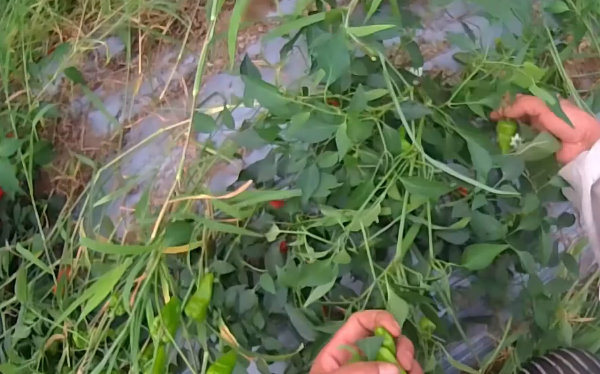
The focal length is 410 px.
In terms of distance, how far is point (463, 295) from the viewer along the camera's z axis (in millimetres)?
504

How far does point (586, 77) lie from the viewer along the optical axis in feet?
1.87

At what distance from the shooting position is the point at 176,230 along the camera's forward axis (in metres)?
0.47

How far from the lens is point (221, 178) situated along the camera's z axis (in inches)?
25.30

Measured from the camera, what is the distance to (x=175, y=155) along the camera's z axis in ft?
2.18

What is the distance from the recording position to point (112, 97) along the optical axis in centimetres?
72.5

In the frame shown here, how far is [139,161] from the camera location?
27.11 inches
